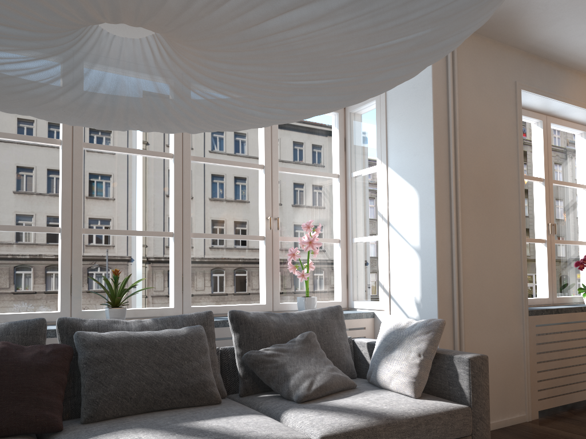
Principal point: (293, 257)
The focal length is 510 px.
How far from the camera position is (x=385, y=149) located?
12.3ft

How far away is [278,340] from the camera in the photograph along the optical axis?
9.68 ft

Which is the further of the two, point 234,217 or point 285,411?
point 234,217

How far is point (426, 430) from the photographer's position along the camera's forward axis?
239 cm

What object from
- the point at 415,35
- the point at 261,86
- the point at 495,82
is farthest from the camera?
the point at 495,82

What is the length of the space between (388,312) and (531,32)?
223 centimetres

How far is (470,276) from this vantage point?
3.47m

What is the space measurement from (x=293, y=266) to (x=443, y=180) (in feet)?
3.98

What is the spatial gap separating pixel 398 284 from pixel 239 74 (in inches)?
112

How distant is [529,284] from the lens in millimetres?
45947

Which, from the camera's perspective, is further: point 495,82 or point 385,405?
point 495,82

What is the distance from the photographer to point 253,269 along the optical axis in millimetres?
52889

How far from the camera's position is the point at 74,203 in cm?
306

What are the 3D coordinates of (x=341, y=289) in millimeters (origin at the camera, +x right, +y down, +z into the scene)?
(394, 258, 4071)

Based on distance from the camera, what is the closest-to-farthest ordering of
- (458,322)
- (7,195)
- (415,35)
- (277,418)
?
(415,35), (277,418), (458,322), (7,195)

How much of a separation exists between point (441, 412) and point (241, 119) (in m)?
1.87

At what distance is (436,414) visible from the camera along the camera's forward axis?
2463mm

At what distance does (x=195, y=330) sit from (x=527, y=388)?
2539 mm

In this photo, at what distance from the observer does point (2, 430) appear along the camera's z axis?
6.57 ft

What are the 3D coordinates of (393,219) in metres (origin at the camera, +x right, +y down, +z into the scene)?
(0.73, -0.28, 3.66)

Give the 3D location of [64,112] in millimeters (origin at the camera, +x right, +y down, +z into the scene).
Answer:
(-529, -337, 1174)

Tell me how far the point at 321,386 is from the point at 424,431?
0.55 m

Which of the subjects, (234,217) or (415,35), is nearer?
(415,35)
